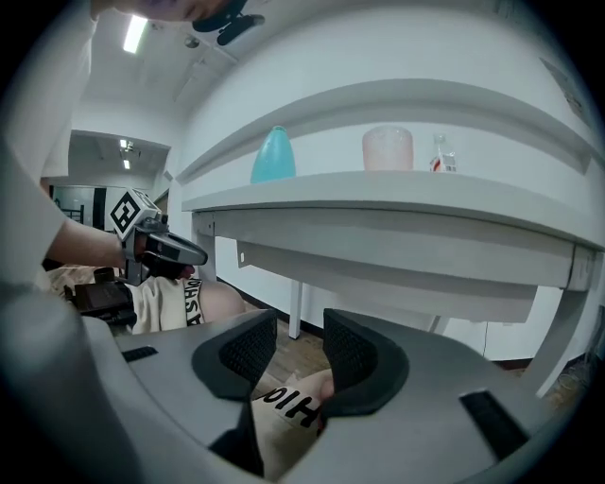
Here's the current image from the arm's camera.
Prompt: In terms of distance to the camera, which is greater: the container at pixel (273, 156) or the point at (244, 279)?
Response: That would be the point at (244, 279).

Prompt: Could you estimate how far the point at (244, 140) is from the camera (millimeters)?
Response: Approximately 1139 millimeters.

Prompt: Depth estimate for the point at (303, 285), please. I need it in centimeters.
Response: Estimated at 90.0 centimeters.

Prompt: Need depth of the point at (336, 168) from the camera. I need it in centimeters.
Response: Somewhere near 73.8 centimeters.

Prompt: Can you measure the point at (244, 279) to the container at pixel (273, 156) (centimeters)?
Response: Best guess: 123.8 centimeters.

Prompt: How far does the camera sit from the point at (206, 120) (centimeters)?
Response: 142.4 centimeters.

